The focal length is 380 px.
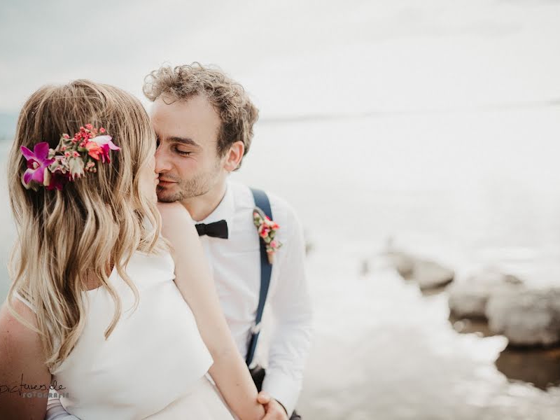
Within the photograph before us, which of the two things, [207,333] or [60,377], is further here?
[207,333]

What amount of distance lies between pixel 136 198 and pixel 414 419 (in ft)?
11.4

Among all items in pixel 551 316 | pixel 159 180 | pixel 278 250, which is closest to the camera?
pixel 159 180

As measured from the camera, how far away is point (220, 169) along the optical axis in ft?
6.98

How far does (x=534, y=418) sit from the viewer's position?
341 cm

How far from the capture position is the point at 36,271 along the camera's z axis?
120cm

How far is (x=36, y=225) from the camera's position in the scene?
1251 millimetres

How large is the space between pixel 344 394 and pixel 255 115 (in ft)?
10.3

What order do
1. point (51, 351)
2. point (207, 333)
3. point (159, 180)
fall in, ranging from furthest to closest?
1. point (159, 180)
2. point (207, 333)
3. point (51, 351)

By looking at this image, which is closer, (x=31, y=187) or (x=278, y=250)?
(x=31, y=187)

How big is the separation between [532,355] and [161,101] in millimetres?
4477

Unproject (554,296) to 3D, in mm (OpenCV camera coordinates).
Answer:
(3119, 981, 4341)

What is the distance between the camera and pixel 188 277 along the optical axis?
1521 millimetres

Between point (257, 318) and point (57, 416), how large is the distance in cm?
109

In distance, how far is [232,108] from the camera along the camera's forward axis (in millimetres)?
2125

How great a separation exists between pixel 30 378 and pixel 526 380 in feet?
14.1

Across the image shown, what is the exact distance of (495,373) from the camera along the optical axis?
13.0 feet

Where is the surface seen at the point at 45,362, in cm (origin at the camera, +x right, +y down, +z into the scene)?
(-70, 46, 113)

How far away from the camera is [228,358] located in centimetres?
155

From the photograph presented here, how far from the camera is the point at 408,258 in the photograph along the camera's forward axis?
272 inches

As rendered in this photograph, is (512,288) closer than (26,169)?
No

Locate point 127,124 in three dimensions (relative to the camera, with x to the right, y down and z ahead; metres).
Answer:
(-0.55, -0.30, 1.36)

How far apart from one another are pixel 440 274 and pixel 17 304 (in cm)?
600
